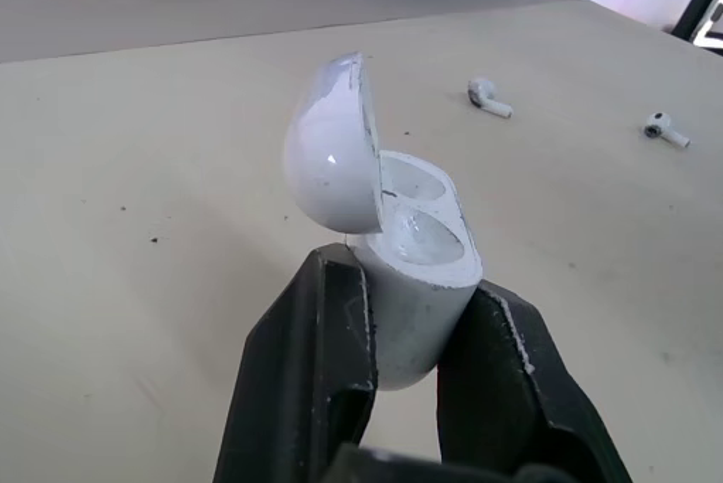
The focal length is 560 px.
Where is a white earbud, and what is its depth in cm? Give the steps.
Pixel: (483, 91)
Opposite edges: (470, 81), (507, 118)
Apparent size = sqrt((507 - 470)^2 + (118 - 81)^2) = 52 px
Physical size: about 3.1 cm
Depth = focal length * physical size / apparent size = 560 * 3.1 / 52 = 33.4 cm
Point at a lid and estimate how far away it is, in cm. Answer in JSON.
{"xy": [331, 163], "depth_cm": 7.0}
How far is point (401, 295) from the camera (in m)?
0.076
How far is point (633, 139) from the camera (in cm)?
34.4
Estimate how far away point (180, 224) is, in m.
0.191
